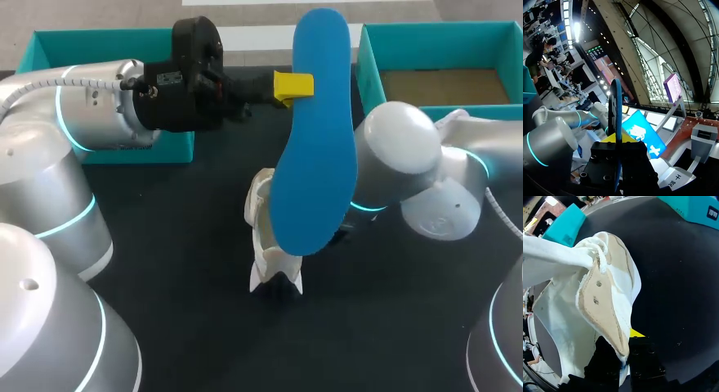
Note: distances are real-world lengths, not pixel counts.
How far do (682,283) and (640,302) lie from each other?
0.086 m

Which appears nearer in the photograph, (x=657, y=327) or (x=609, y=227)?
(x=657, y=327)

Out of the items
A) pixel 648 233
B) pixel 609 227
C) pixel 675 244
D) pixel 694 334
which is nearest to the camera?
pixel 694 334

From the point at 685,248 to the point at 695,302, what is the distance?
11.4cm

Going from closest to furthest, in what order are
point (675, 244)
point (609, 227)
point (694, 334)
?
point (694, 334) → point (675, 244) → point (609, 227)

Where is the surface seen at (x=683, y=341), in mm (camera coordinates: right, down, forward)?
(109, 84, 103)

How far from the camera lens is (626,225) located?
19.0 centimetres

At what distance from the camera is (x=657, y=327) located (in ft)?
0.417

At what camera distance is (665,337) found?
0.118m

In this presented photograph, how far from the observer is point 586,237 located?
0.803 feet

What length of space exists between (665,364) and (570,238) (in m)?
0.476

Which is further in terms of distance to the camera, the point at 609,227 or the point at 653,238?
the point at 609,227

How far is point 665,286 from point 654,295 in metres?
0.026

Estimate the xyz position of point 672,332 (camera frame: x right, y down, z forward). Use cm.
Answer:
(8.6, 6.6, 11.5)

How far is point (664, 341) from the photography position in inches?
4.60

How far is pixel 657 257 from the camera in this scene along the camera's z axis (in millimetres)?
146

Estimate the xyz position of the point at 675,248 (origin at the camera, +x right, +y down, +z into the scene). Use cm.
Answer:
(11.2, -9.6, 13.4)

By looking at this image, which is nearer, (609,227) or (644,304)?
(644,304)

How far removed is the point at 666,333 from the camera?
119 millimetres

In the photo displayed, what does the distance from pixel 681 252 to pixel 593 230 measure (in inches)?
11.50

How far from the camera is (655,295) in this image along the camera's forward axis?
0.451 feet

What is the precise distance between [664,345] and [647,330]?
0.043 metres

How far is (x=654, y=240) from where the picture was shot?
0.505 feet
